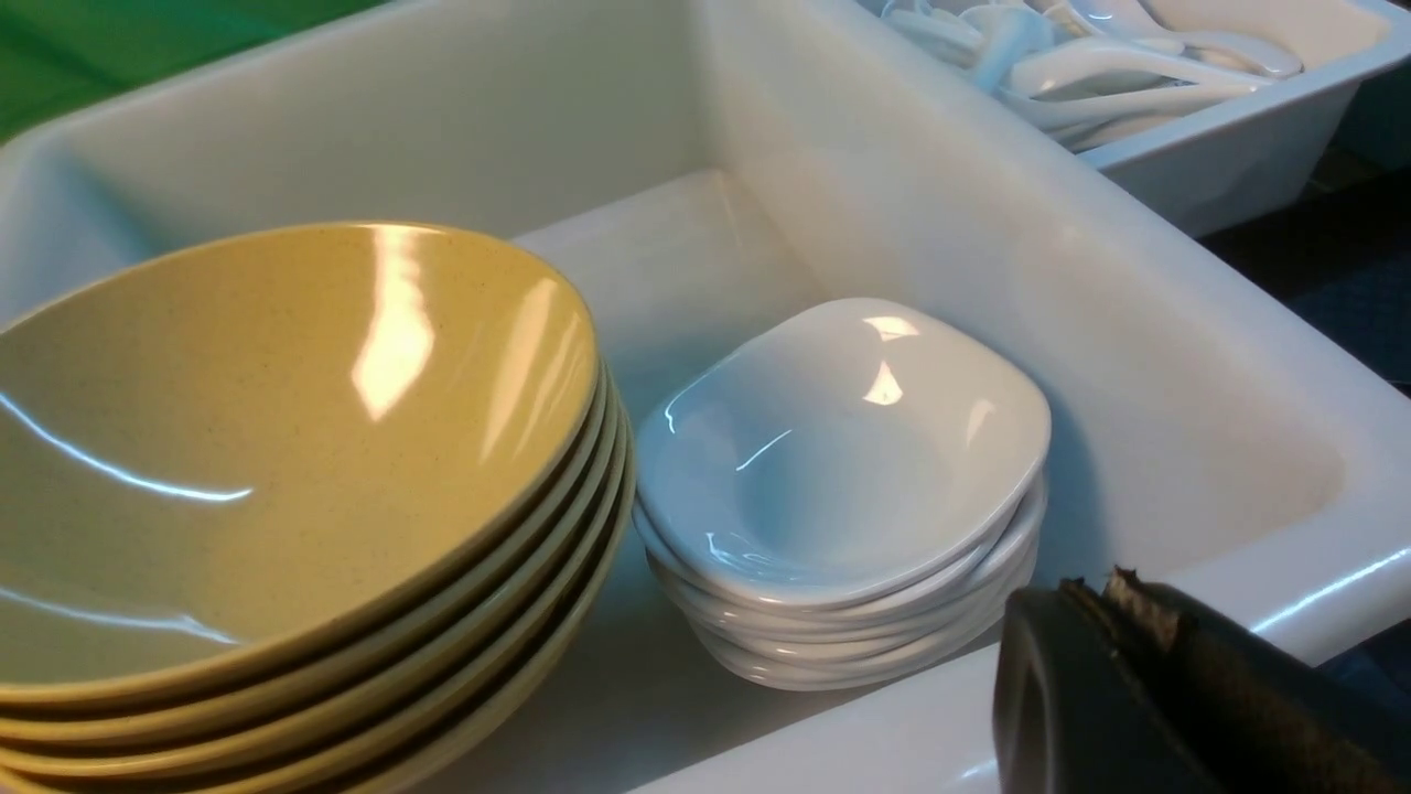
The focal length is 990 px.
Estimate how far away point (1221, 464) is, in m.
0.245
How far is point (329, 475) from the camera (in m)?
0.342
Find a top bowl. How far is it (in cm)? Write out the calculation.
Pixel: (840, 459)
Edge pixels: (674, 550), (1009, 364)
Span in pixels = sqrt((1009 - 674)^2 + (550 - 364)^2) = 383 px
Real span ≈ 12.5 cm
Depth = focal length * real span / span in pixels = 990 * 12.5 / 383 = 32.3 cm
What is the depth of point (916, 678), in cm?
17.7
